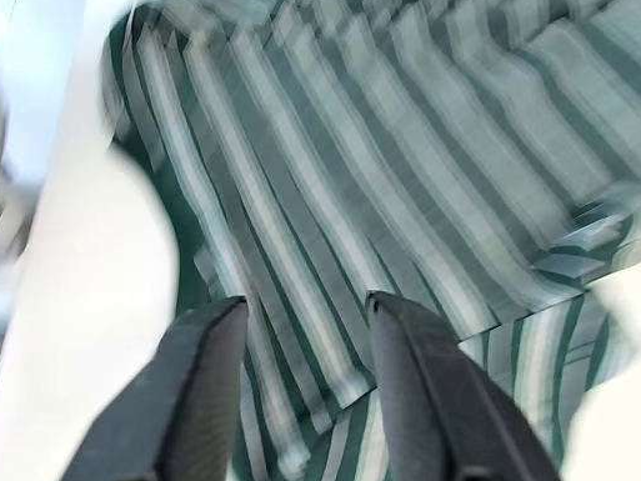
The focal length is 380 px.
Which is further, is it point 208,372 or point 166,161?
point 166,161

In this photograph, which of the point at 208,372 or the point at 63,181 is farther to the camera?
the point at 63,181

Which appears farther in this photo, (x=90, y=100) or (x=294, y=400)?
(x=90, y=100)

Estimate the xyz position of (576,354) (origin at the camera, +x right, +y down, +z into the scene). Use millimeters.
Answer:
(124, 55, 182)

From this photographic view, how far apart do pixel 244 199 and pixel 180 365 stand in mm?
177

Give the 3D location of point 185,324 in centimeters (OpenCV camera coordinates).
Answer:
(-2.7, 1.7, 7.5)

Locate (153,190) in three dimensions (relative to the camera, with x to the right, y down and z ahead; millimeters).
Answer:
(-106, -32, 243)

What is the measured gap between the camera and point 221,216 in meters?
0.23

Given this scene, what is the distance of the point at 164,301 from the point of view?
213mm

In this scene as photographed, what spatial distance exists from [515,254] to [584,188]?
0.06m

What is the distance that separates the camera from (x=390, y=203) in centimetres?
22.4

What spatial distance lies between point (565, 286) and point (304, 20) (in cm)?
24.1

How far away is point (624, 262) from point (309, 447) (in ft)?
0.59

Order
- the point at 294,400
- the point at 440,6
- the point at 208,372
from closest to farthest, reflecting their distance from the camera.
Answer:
1. the point at 208,372
2. the point at 294,400
3. the point at 440,6

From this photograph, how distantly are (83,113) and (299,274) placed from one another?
194mm

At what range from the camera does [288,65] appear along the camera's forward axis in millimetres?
270

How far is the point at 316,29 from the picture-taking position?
0.903ft

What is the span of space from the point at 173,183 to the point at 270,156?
6.4cm

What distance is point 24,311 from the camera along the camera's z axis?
0.22m

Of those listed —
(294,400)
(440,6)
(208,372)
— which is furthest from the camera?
(440,6)

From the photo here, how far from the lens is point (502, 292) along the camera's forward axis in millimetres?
195

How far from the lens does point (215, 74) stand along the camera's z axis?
0.890ft

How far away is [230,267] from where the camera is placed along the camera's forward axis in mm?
216
